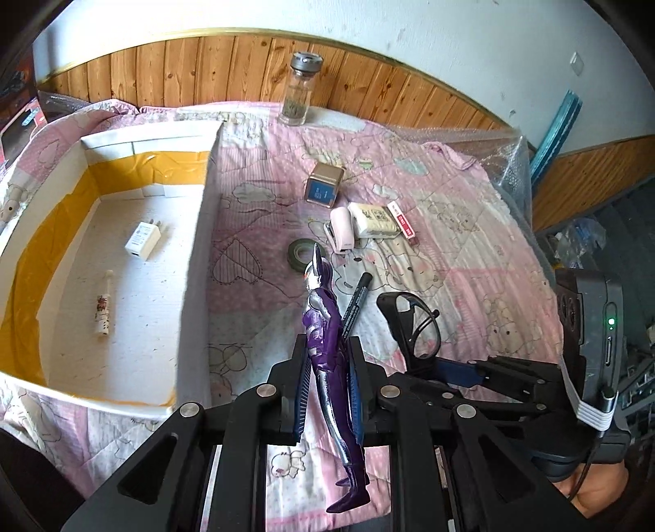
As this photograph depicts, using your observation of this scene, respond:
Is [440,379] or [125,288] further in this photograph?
[125,288]

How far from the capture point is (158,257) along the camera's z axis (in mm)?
256

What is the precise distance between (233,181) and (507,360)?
1.366 ft

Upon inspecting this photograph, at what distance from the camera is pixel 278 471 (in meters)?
0.17

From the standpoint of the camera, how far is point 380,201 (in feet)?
1.41

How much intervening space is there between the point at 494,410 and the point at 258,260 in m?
0.28

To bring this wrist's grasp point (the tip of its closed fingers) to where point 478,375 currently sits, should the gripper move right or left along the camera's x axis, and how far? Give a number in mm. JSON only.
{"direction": "right", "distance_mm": 114}

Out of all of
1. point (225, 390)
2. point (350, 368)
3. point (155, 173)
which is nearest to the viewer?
point (350, 368)

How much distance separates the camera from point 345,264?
0.33m

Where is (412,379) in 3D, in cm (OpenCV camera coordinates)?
(5.6, 6.7, 15.0)

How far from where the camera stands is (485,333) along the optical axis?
332mm

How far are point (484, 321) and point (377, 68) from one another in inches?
25.36

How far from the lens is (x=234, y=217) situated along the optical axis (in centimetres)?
32.2

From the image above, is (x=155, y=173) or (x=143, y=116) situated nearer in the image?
(x=155, y=173)

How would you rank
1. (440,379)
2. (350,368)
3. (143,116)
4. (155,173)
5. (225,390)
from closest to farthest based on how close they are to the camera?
1. (350,368)
2. (440,379)
3. (225,390)
4. (155,173)
5. (143,116)

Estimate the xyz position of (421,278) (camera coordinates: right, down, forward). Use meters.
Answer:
(0.140, 0.001, 0.356)

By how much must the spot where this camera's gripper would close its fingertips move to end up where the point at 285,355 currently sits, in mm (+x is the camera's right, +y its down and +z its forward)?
(-42, 44, 111)

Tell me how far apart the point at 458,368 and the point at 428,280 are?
20.8 centimetres

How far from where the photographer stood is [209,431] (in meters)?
0.06

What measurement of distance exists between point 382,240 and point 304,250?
129 mm

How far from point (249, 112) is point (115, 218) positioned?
428 mm

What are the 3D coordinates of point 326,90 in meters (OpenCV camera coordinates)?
(-0.002, -0.494, 0.531)

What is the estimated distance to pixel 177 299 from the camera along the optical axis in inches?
9.36

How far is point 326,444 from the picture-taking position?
200 mm

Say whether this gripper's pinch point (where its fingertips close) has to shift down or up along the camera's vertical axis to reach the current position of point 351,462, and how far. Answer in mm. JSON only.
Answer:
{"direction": "down", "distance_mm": 49}

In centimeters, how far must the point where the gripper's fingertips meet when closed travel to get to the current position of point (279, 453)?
14.2
